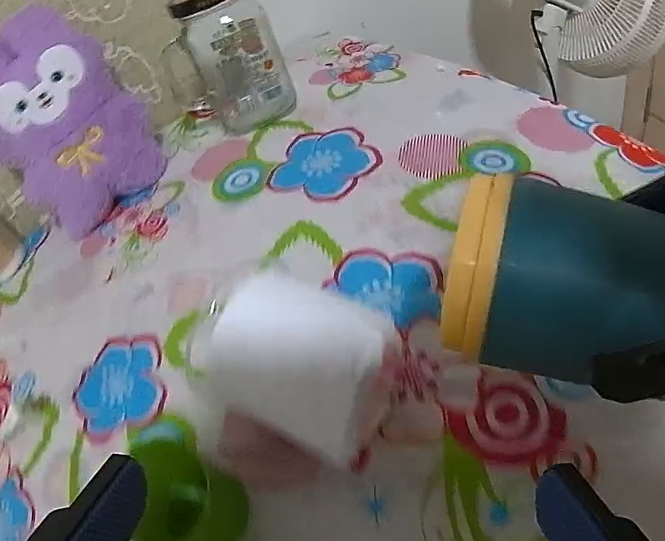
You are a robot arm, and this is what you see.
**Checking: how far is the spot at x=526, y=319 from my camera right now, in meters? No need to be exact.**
From the viewpoint of this photo, the spot at x=526, y=319 is 0.12 meters away.

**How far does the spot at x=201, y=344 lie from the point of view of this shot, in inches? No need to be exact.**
Relative to the camera, the spot at x=201, y=344 sits at a depth of 11 inches.

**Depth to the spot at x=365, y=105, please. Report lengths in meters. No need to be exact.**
Measured from the camera, the spot at x=365, y=105 is 0.40 meters away.

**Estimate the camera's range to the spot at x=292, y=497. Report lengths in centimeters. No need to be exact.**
Measured from the camera, the spot at x=292, y=497 is 20 centimeters away.

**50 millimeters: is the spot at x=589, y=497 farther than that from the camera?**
Yes

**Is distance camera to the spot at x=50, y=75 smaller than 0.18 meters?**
No

